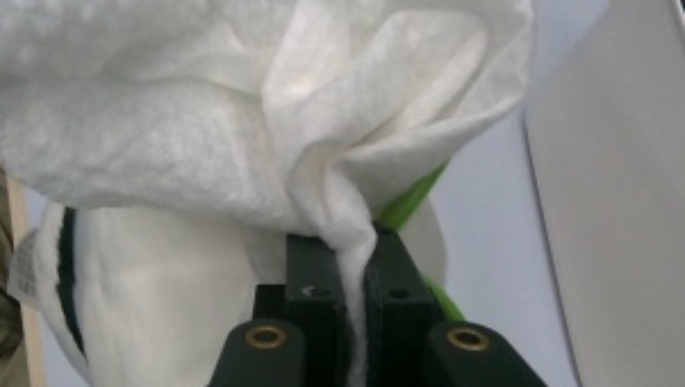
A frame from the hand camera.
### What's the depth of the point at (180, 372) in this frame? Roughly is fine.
around 0.11 m

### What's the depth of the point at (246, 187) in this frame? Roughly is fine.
around 0.09 m

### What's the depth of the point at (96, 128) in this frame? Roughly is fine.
around 0.08 m

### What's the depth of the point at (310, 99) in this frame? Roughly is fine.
around 0.09 m

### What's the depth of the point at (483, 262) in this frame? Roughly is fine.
around 0.34 m

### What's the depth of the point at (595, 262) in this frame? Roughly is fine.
around 0.31 m

